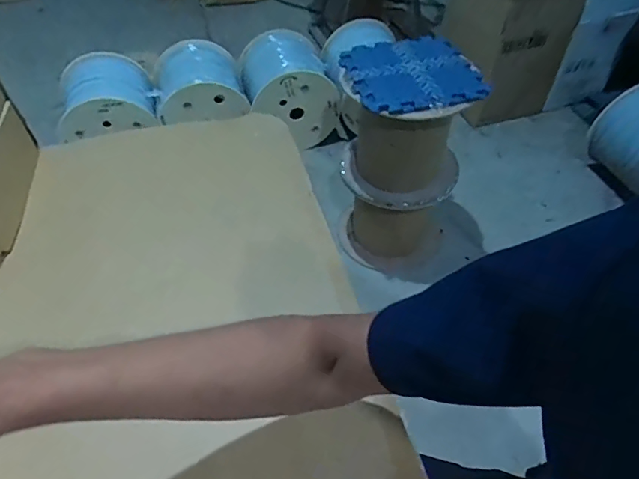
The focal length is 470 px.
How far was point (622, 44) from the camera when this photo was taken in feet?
6.36

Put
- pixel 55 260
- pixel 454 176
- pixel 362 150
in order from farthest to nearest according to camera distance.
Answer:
pixel 454 176 → pixel 362 150 → pixel 55 260

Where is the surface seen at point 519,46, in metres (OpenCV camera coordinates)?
(0.751, -0.724, 1.756)

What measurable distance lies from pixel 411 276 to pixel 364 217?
0.895 feet

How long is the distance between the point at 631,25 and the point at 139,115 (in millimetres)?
1896

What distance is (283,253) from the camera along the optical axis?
26.12 inches

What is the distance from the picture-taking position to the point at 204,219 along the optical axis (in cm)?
66.7

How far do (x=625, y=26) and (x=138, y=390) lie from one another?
2.11 m

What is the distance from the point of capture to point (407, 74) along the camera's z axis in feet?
3.94

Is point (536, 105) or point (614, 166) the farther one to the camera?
point (536, 105)

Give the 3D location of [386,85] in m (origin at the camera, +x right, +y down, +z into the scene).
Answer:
(0.162, -0.374, 1.137)

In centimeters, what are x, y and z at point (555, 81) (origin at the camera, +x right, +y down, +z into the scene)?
(104.4, -70.0, 206.9)

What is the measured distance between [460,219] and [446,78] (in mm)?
570

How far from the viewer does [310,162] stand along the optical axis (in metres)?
1.86

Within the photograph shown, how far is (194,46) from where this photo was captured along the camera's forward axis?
1871 millimetres

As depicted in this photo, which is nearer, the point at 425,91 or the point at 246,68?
the point at 425,91

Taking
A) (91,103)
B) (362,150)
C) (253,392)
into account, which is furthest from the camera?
(91,103)

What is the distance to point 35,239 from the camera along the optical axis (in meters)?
0.66

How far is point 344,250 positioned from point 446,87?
2.133 ft

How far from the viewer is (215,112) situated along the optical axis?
5.685ft

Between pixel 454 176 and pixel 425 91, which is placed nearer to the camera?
pixel 425 91

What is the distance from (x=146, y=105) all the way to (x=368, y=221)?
0.91 meters

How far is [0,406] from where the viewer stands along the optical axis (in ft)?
0.94
